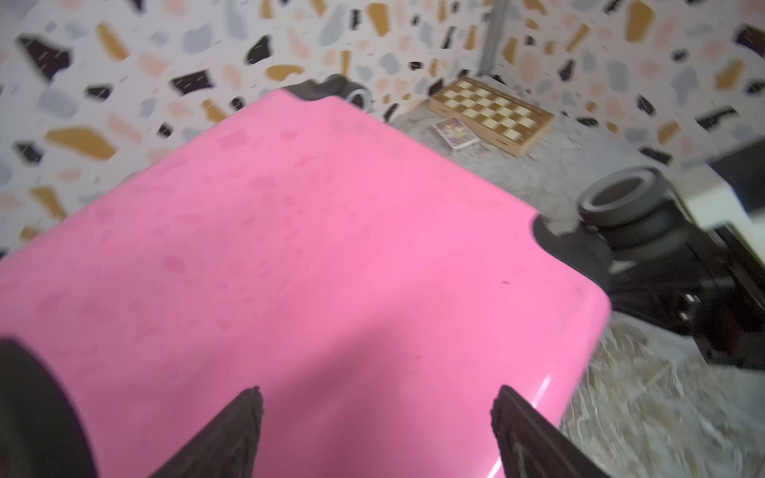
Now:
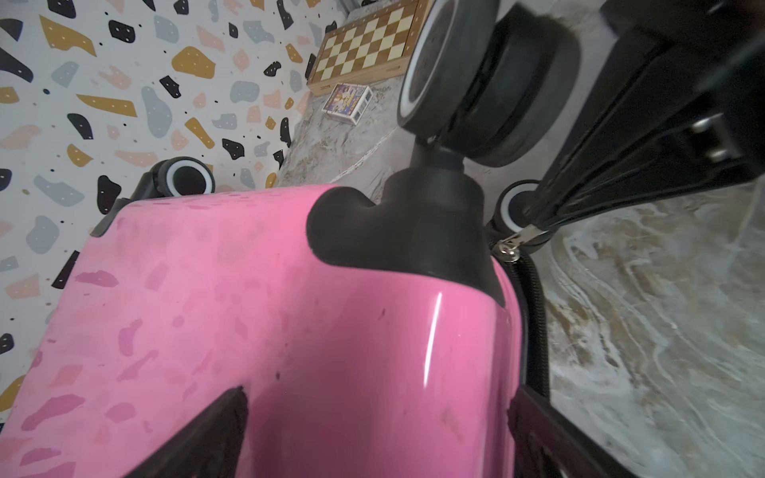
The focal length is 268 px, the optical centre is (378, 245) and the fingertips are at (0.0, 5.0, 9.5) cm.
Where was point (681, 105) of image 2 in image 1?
[689, 286]
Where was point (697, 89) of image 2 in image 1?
[700, 283]
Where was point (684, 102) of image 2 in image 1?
[690, 286]
